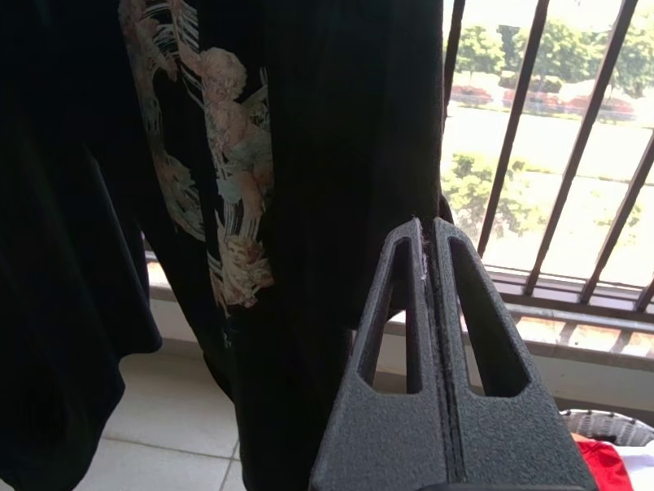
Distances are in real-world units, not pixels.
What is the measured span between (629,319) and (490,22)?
0.709 metres

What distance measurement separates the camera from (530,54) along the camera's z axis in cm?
83.2

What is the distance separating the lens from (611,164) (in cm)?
93.6

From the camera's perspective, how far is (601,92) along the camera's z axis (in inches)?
33.16

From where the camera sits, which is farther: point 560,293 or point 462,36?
point 560,293

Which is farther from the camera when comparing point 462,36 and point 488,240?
point 488,240

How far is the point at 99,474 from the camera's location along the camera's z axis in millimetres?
1183

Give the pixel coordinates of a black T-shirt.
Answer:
(62, 163)

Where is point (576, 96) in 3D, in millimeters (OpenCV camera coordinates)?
(426, -255, 870)

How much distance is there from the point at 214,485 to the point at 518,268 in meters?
0.822

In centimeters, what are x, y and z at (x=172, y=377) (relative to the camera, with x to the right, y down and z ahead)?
(-38.1, 33.0, 135.4)

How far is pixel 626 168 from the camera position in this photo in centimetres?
93.7

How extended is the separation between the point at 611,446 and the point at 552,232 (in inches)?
16.27

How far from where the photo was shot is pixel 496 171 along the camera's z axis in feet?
3.182

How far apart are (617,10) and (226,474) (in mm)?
1161

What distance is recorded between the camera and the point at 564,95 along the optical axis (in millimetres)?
876

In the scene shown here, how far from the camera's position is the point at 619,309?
1.090 metres

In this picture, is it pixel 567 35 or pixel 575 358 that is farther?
pixel 575 358
